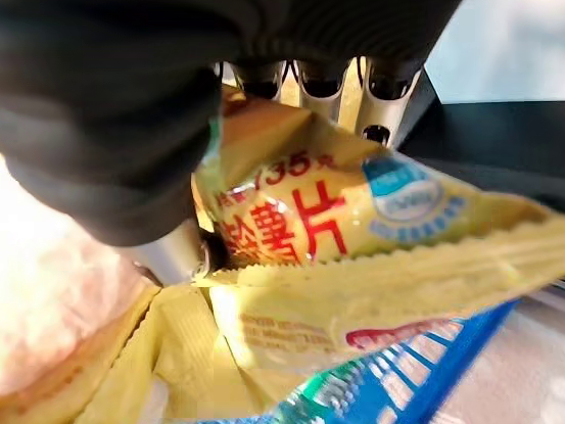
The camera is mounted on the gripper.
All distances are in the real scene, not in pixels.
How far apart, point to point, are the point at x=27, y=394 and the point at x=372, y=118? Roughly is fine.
~7 inches
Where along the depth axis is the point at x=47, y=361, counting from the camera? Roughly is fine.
~5 inches
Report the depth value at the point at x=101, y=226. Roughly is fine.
~3 inches
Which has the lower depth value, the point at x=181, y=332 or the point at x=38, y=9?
the point at x=38, y=9
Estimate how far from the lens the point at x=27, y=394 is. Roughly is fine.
~5 inches
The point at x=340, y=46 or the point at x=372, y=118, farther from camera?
the point at x=372, y=118
